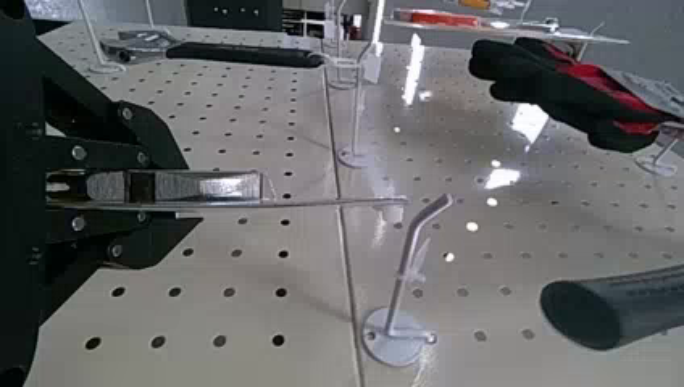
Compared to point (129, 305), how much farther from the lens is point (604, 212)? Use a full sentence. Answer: How much farther point (604, 212) is than point (129, 305) from the camera: 11.4 cm.
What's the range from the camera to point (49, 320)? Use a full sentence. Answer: From where the picture was taken, point (49, 320) is about 17.0 cm away.
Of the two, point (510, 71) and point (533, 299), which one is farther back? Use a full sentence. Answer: Of point (510, 71) and point (533, 299), the more distant from the viewpoint is point (510, 71).
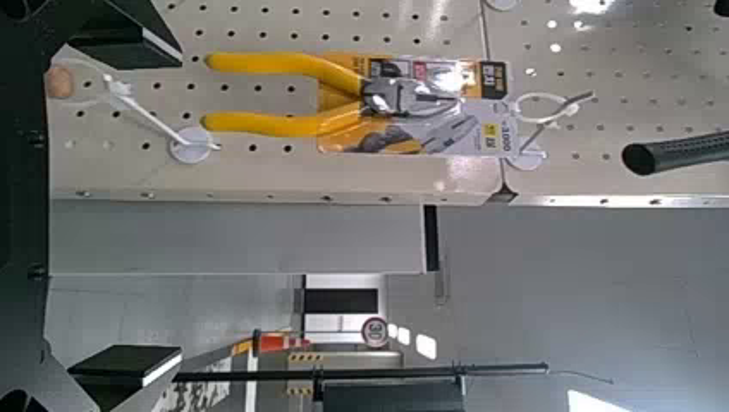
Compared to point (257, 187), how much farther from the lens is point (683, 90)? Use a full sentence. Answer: How much farther point (683, 90) is than point (257, 187) from the camera: 5.7 cm.
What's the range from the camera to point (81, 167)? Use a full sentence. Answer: From where the picture was taken, point (81, 167) is about 29.5 cm away.
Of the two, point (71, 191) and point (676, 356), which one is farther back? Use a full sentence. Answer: Of point (71, 191) and point (676, 356), the more distant from the viewpoint is point (676, 356).
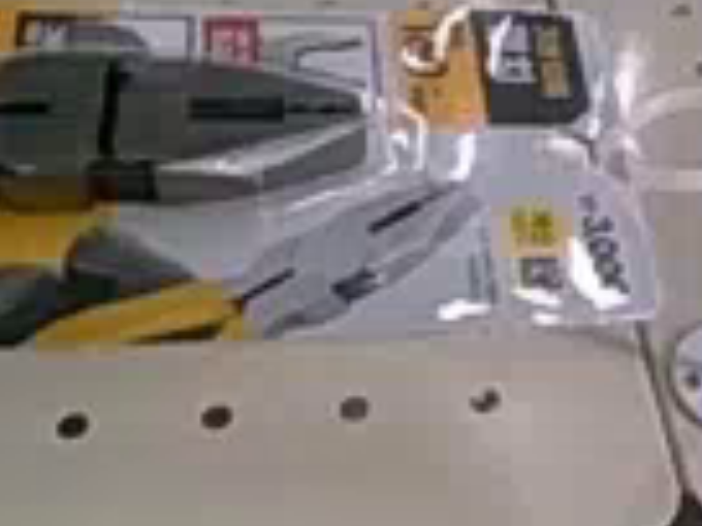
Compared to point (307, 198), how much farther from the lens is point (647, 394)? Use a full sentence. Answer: How much farther point (647, 394) is than point (307, 198) from the camera: 6.6 cm.
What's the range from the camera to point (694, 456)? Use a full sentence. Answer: From where the picture was taken, point (694, 456) is about 23.4 cm away.
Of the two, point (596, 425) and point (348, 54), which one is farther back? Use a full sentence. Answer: Of point (596, 425) and point (348, 54), the more distant from the viewpoint is point (596, 425).
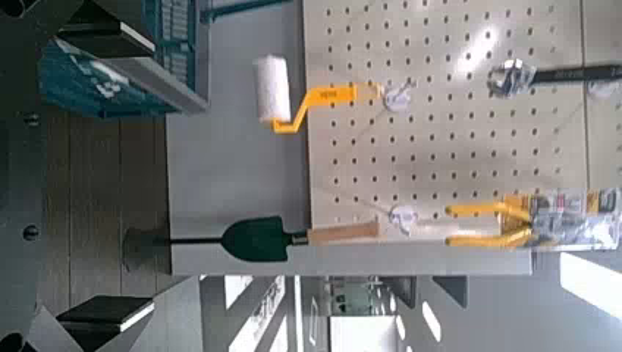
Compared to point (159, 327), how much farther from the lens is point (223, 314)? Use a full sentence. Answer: How much farther point (223, 314) is than point (159, 327) from the camera: 76.3 cm.
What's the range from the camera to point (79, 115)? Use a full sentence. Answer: From where the picture was taken, point (79, 115) is about 37.8 cm away.
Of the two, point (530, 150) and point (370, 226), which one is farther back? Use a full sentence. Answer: Of point (530, 150) and point (370, 226), the more distant from the viewpoint is point (530, 150).
